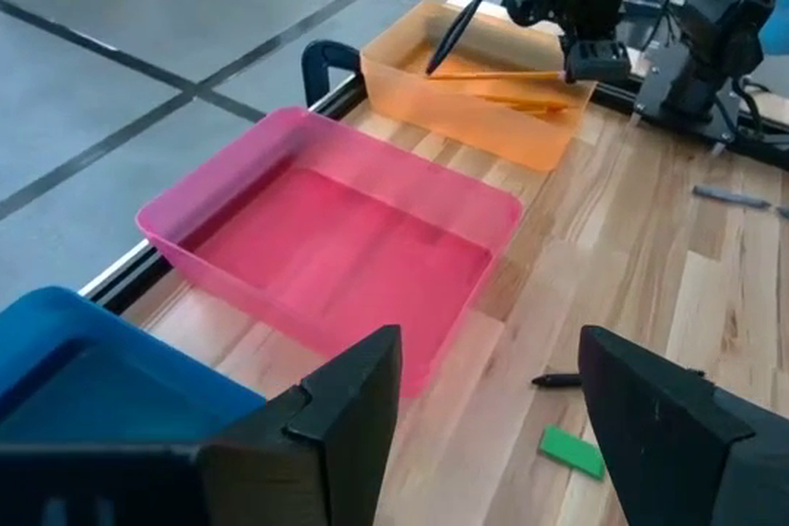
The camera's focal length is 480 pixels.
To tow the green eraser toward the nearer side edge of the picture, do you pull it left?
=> no
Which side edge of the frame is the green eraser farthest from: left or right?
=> left
